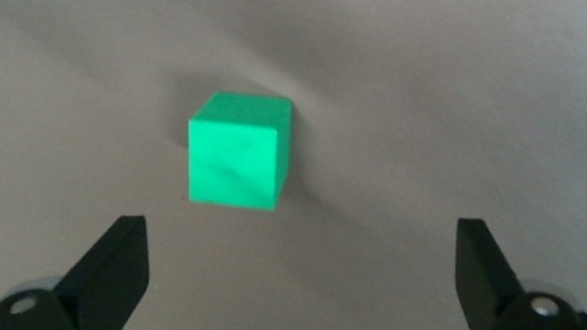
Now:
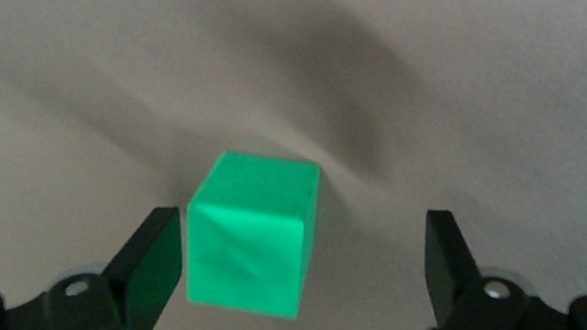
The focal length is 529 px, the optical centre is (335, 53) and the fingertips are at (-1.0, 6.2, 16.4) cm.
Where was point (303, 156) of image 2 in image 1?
[279, 94]
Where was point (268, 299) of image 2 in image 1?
[251, 194]
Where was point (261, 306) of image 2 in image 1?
[245, 201]
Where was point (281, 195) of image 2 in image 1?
[260, 115]
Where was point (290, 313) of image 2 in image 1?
[268, 205]
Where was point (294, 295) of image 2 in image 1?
[271, 191]
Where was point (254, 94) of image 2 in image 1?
[237, 43]
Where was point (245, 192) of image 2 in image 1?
[231, 113]
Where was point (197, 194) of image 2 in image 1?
[194, 115]
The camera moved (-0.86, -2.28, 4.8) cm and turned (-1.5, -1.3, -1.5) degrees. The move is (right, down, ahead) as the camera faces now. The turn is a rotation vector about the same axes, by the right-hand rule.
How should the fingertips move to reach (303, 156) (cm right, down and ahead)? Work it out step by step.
Same point in image 1: (279, 94)
Lens distortion: small
Without the rotation = (279, 94) rotated by (1.5, 1.3, 1.5) degrees = (290, 79)
Shift in y = 79 − 156 = -77 px
Pixels from centre = 79 − 53 = 26 px
Depth = (focal length × move down − pixels from centre × move ahead) ÷ shift = (529 × (-2.28) − 26 × 4.8) ÷ (-77) = (-1206.12 − 124.8) ÷ (-77) = -1330.92 ÷ (-77) = 17.3 cm
Right of the camera = (x − centre x) × depth ÷ focal length = (303 − 335) × 17.3 ÷ 529 = -1.0 cm
Down from the camera = (y − centre y) × depth ÷ focal length = (156 − 53) × 17.3 ÷ 529 = 3.4 cm
Offset = (right, down, depth) − fingertips = (-1.0, 3.4, 17.3) − (-1.0, 6.2, 16.4) = (0.0, -2.8, 0.9) cm
Between the fingers? no
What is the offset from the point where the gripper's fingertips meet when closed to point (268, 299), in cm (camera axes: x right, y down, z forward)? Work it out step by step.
Same point in image 1: (251, 194)
Lens distortion: small
Without the rotation = (251, 194) rotated by (1.5, 1.3, 1.5) degrees = (260, 177)
Shift in y = 177 − 299 = -122 px
Pixels from centre = 177 − 53 = 124 px
Depth = (focal length × move down − pixels from centre × move ahead) ÷ shift = (529 × (-2.28) − 124 × 4.8) ÷ (-122) = (-1206.12 − 595.2) ÷ (-122) = -1801.32 ÷ (-122) = 14.8 cm
Right of the camera = (x − centre x) × depth ÷ focal length = (268 − 335) × 14.8 ÷ 529 = -1.9 cm
Down from the camera = (y − centre y) × depth ÷ focal length = (299 − 53) × 14.8 ÷ 529 = 6.9 cm
Offset = (right, down, depth) − fingertips = (-1.9, 6.9, 14.8) − (-1.0, 6.2, 16.4) = (-0.9, 0.7, -1.6) cm
Between the fingers? yes
